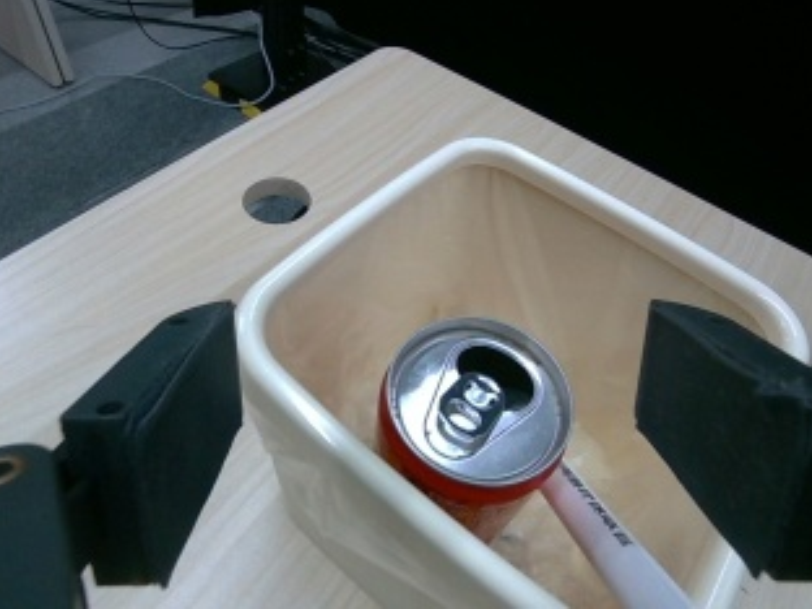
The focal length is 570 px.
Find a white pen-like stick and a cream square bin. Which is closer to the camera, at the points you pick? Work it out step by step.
White pen-like stick: at (607, 537), depth ≈ 15.9 cm
Cream square bin: at (368, 225), depth ≈ 20.8 cm
Comparison: 15.9 < 20.8
Closer to the camera: white pen-like stick
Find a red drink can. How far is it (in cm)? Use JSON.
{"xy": [477, 417], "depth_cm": 16.0}
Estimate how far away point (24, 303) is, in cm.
34.0
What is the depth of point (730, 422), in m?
0.077
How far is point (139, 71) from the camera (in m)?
1.592
